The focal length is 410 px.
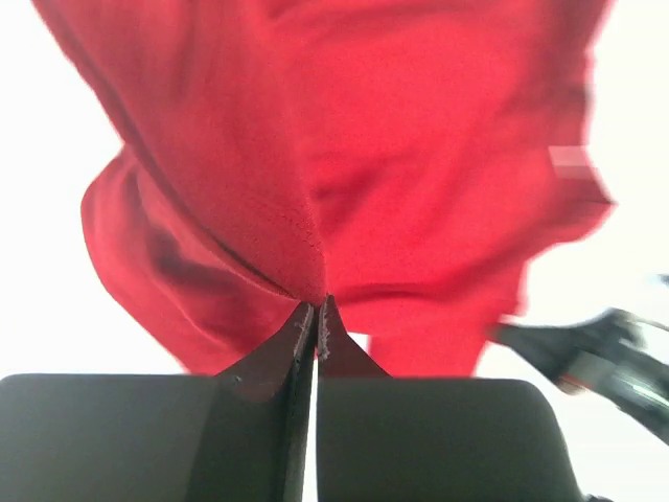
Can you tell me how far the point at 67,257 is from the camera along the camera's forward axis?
0.729ft

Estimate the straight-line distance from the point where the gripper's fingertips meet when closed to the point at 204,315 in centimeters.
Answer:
11.0

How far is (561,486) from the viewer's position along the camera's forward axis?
29 millimetres

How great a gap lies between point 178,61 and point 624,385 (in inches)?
17.76

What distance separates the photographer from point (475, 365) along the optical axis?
1.527 ft

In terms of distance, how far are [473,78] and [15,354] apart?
14.76 inches

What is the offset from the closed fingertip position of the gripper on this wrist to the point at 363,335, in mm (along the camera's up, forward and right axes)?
(-53, 208, 31)

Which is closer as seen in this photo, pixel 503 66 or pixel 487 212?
pixel 503 66

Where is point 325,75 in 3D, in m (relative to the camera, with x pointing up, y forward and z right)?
(0.126, 0.289, -0.006)

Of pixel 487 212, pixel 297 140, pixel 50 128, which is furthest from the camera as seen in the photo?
pixel 487 212

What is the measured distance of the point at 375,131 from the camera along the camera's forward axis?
12.64 inches

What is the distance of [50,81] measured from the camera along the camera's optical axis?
196 mm

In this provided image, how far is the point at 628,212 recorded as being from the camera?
57.6cm

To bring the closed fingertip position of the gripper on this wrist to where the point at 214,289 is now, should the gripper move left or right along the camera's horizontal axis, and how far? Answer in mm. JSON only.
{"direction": "left", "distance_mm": 62}

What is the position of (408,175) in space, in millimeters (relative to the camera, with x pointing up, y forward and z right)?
(67, 346, 62)

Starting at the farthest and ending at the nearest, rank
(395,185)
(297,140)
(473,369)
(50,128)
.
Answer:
(473,369) > (395,185) > (297,140) > (50,128)

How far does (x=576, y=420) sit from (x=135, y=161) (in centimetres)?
76.1

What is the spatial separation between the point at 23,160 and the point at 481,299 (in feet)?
1.283

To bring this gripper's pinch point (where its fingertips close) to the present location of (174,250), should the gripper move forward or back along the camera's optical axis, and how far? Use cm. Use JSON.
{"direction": "forward", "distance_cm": 8.2}

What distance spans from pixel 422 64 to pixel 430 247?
0.507 ft

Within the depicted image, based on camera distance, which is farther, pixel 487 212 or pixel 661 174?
pixel 661 174

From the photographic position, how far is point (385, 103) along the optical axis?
0.317m

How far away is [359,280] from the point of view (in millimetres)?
344

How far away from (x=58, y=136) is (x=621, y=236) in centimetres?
67.3

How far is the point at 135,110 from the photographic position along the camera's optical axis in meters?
0.211

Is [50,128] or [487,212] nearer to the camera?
[50,128]

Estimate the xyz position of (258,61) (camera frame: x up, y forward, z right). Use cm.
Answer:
(10.8, 22.8, -4.2)
